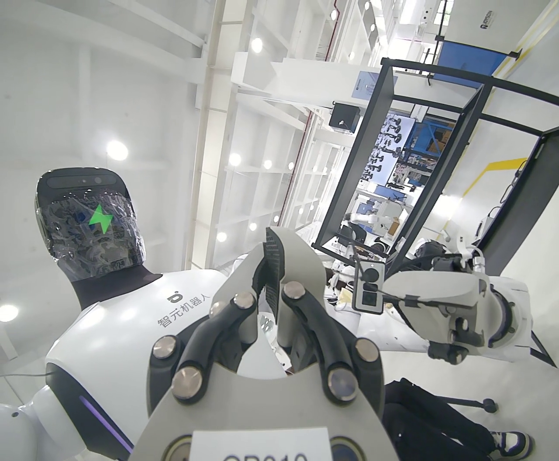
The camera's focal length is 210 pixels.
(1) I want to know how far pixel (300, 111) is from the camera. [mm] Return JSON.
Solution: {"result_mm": 4370}
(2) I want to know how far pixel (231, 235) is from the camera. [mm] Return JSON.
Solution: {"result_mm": 4458}
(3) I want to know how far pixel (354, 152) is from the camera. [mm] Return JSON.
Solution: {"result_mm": 836}
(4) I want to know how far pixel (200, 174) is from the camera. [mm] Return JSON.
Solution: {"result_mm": 3390}
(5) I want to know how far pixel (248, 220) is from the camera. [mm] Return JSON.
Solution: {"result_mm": 4717}
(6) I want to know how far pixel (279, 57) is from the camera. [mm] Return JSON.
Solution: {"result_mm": 3260}
